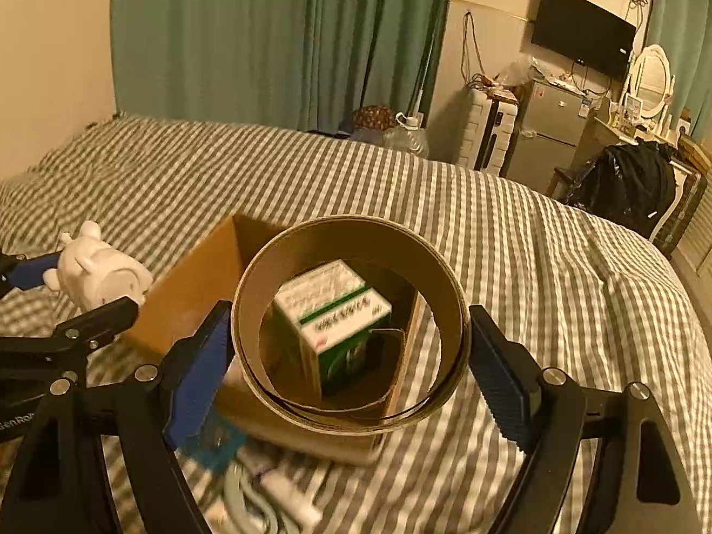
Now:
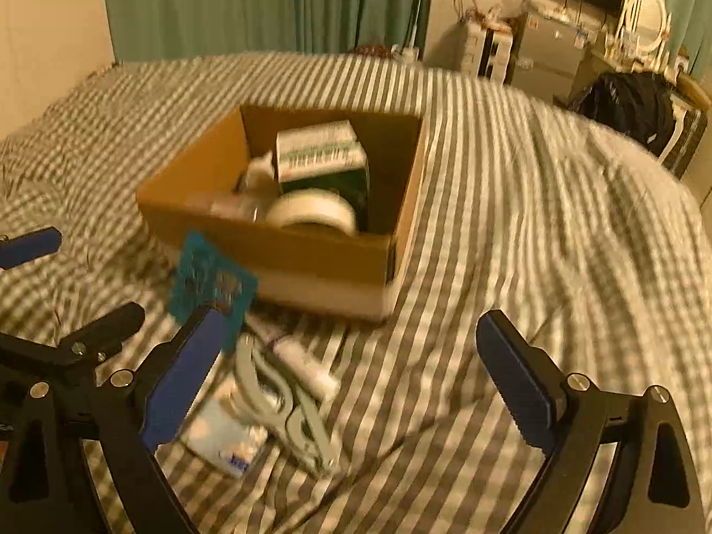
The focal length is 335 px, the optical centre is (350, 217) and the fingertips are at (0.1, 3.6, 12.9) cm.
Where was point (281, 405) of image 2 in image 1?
[267, 528]
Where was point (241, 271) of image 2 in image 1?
[231, 424]
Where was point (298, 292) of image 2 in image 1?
[288, 439]
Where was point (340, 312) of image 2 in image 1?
[326, 456]
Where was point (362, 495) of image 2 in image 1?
out of view
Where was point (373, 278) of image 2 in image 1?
[359, 447]
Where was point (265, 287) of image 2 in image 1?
[254, 430]
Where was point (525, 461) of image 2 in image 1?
out of view
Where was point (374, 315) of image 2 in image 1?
[358, 461]
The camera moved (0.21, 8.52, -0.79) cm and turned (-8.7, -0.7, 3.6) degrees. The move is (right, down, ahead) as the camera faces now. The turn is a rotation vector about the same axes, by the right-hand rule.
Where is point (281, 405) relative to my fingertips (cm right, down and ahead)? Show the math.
Same point in image 1: (267, 528)
Lens distortion: too large to triangulate
Estimated depth ≈ 22.0 cm
Right of the camera ≈ -5.2 cm
Down from the camera ≈ 14.2 cm
From the fingertips = (right, down, depth) - fingertips = (-5.2, 14.2, 22.0) - (0.1, 3.6, 12.9) = (-5.3, 10.6, 9.1) cm
Between the fingers? no
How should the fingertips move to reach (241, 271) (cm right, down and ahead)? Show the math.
Same point in image 1: (231, 424)
Lens distortion: too large to triangulate
Estimated depth ≈ 22.3 cm
Right of the camera ≈ -7.6 cm
Down from the camera ≈ 3.8 cm
From the fingertips = (right, down, depth) - fingertips = (-7.6, 3.8, 22.3) - (0.1, 3.6, 12.9) = (-7.7, 0.2, 9.4) cm
Between the fingers? no
